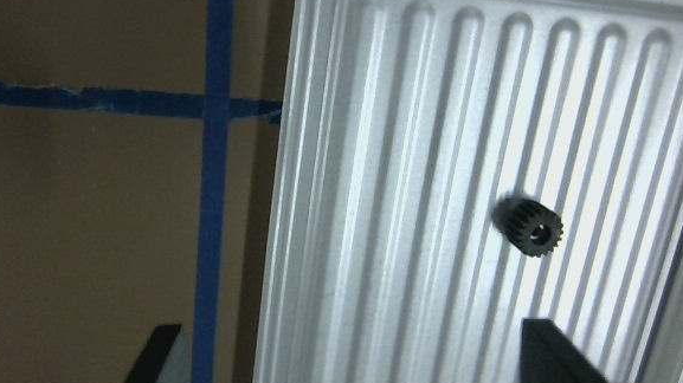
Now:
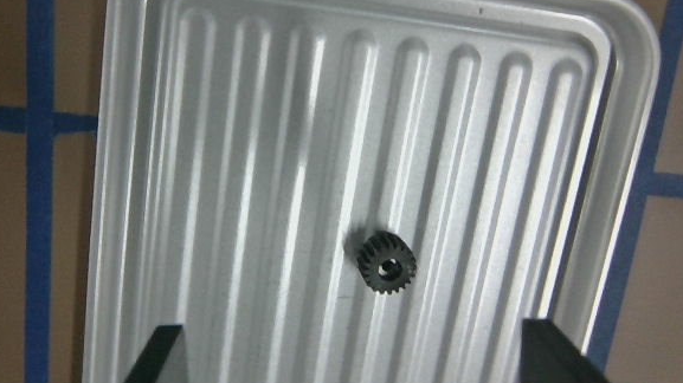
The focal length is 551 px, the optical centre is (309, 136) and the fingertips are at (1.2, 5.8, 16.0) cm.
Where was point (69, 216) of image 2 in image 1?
[240, 197]
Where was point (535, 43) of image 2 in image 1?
[675, 20]
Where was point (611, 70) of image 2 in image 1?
out of view
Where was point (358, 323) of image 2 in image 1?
[501, 285]
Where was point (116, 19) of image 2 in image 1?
[302, 9]
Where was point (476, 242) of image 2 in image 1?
[610, 211]
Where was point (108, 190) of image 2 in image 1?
[286, 169]
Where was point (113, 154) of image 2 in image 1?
[292, 135]
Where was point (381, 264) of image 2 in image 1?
[533, 229]
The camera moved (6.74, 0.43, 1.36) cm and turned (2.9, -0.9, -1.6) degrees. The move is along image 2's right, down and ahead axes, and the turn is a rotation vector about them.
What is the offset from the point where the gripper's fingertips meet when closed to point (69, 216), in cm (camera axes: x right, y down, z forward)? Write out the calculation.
In image 1: (240, 197)
Lens distortion: small
With the camera's turn undone = (240, 197) rotated by (-2.9, 0.9, 1.6) degrees = (246, 223)
Parallax in x = 246 - 69 = 177 px
Pixels from centre = 246 - 309 = -63 px
Depth = (focal length * move right - pixels from centre * move ahead) / parallax = (551 * 6.74 - (-63) * 1.36) / 177 = (3713.74 - (-85.68)) / 177 = 3799.42 / 177 = 21.5 cm
Right of the camera = (x - centre x) * depth / focal length = (69 - 309) * 21.5 / 551 = -9.4 cm
Down from the camera = (y - centre y) * depth / focal length = (216 - 136) * 21.5 / 551 = 3.1 cm
Offset = (right, down, depth) - fingertips = (-9.4, 3.1, 21.5) - (1.2, 5.8, 16.0) = (-10.6, -2.7, 5.5) cm
Would the fingertips close on that exact spot? no
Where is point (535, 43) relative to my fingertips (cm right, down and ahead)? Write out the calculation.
In image 1: (675, 20)
Lens distortion: small
With the camera's turn undone = (675, 20) rotated by (-2.9, 0.9, 1.6) degrees = (687, 58)
Parallax in x = 687 - 535 = 152 px
Pixels from centre = 687 - 309 = 378 px
Depth = (focal length * move right - pixels from centre * move ahead) / parallax = (551 * 6.74 - 378 * 1.36) / 152 = (3713.74 - 514.08) / 152 = 3199.66 / 152 = 21.1 cm
Right of the camera = (x - centre x) * depth / focal length = (535 - 309) * 21.1 / 551 = 8.7 cm
Down from the camera = (y - centre y) * depth / focal length = (43 - 136) * 21.1 / 551 = -3.6 cm
Offset = (right, down, depth) - fingertips = (8.7, -3.6, 21.1) - (1.2, 5.8, 16.0) = (7.5, -9.4, 5.1) cm
Would the fingertips close on that exact spot? no
